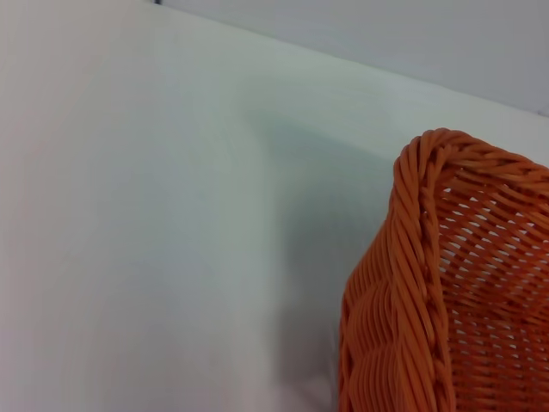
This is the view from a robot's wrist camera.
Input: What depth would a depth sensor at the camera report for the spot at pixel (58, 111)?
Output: 26 cm.
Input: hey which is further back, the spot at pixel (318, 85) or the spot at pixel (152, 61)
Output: The spot at pixel (318, 85).
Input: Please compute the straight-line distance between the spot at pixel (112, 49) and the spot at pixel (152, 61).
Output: 2 cm.
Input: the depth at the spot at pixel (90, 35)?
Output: 30 cm.
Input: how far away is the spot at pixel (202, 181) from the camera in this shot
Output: 29 cm.
